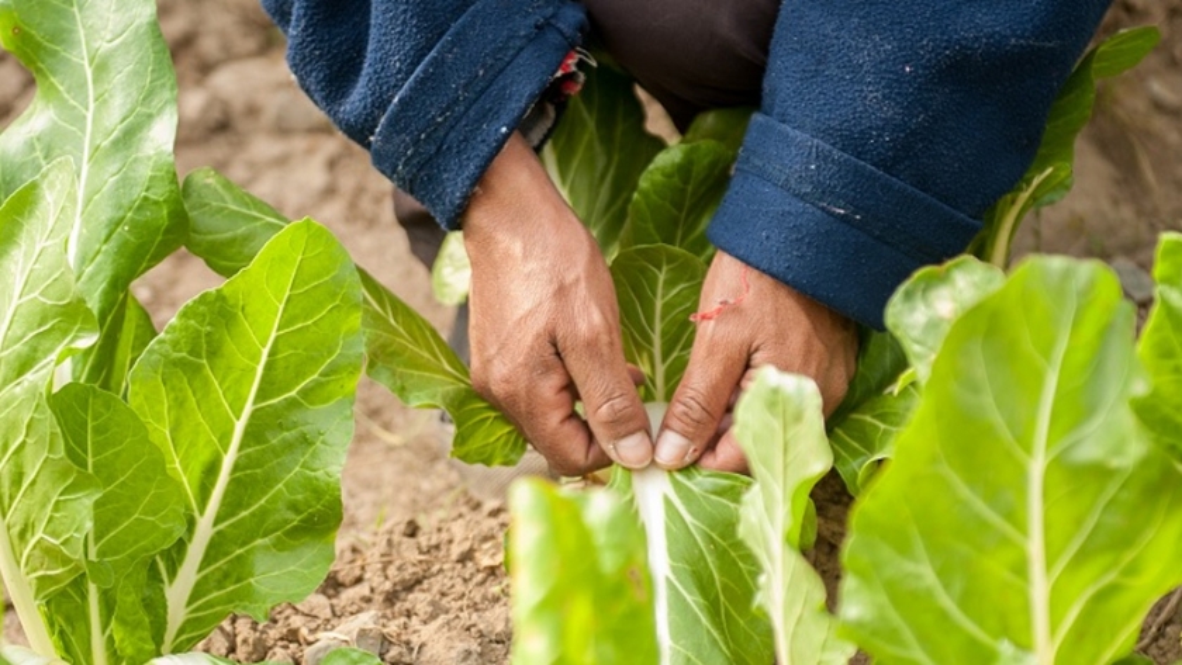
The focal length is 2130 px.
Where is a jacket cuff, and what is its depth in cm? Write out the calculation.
Location: (829, 221)
Edges: (731, 184), (942, 260)
Apparent span = √((942 − 731)² + (260 − 184)²) = 224 px
Actual span ≈ 10.5 cm
Depth = focal length × actual span / apparent span = 2130 × 10.5 / 224 = 99.8 cm
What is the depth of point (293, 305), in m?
0.95
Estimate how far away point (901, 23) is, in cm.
97.8
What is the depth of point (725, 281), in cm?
102.2
